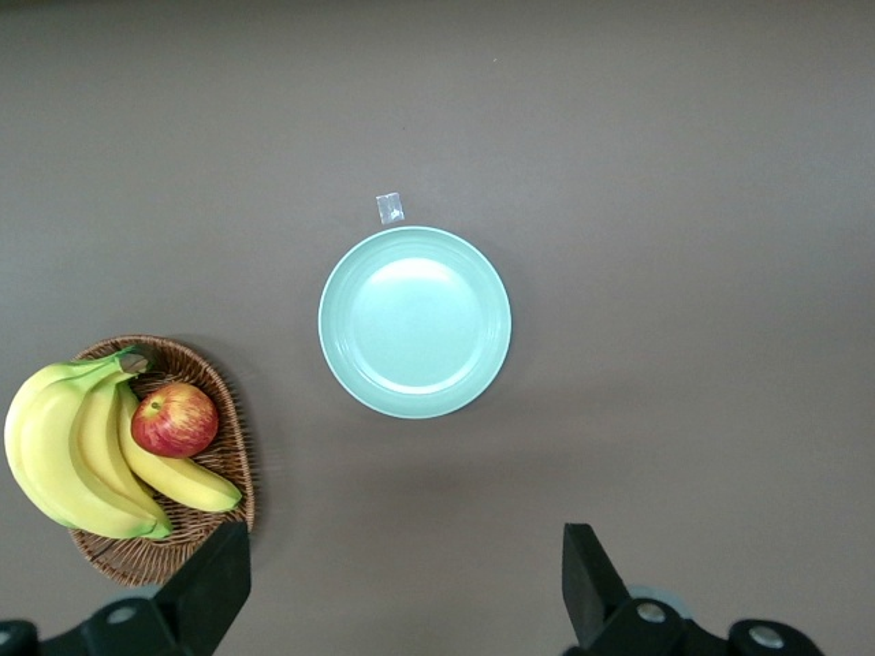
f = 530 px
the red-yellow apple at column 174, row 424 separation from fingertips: 16.6 in
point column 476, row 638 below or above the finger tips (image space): below
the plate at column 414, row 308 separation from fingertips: 16.0 in
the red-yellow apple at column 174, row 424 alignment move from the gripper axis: left: 9.7 in / down: 2.1 in
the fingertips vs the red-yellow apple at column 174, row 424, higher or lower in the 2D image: lower
